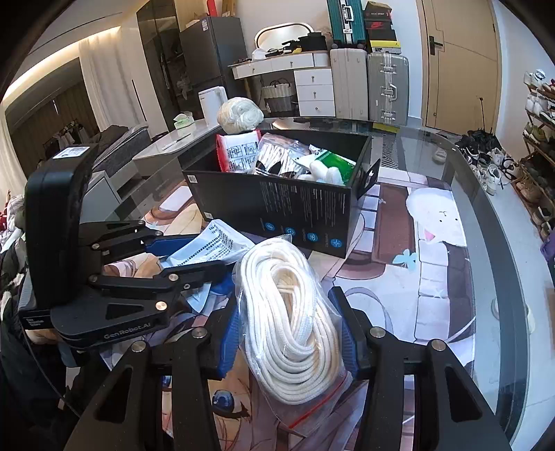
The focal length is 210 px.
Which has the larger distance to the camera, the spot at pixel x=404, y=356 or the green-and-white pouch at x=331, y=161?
The green-and-white pouch at x=331, y=161
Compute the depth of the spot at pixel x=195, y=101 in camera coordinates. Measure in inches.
78.8 inches
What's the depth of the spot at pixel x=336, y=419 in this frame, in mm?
98 millimetres
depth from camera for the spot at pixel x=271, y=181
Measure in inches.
6.4 inches
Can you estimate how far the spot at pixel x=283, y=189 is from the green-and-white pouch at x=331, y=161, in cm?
8.4 centimetres
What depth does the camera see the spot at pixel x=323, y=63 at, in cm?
134.2 centimetres
